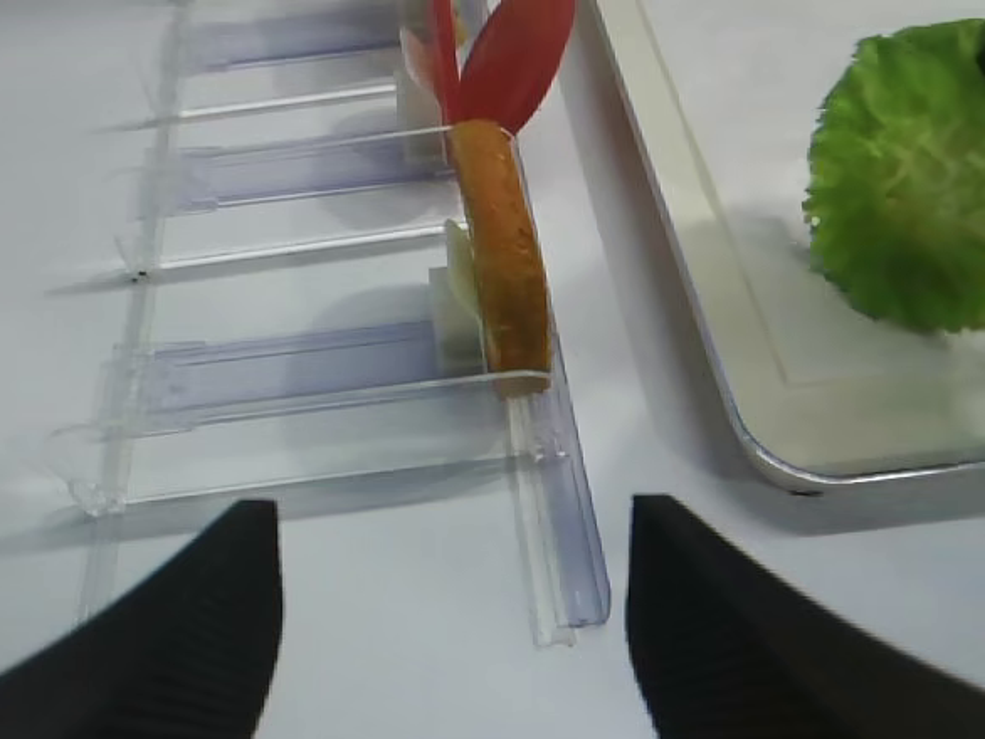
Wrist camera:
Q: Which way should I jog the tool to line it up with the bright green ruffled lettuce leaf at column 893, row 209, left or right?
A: right
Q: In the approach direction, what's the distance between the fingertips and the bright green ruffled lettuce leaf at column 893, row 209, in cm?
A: 22.3 cm
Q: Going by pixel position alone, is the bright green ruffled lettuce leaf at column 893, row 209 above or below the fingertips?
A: above
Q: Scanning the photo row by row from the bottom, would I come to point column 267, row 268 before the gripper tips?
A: no
